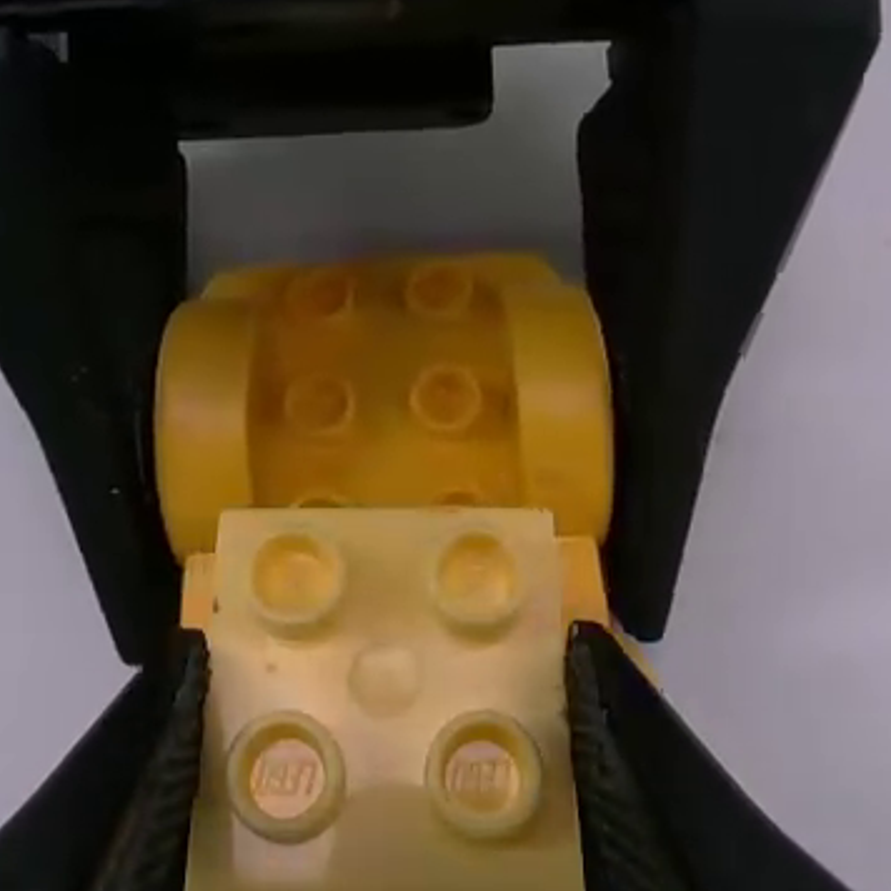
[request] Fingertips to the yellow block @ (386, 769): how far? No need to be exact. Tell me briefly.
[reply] Measured from the fingertips, the yellow block @ (386, 769) is 1 centimetre away.
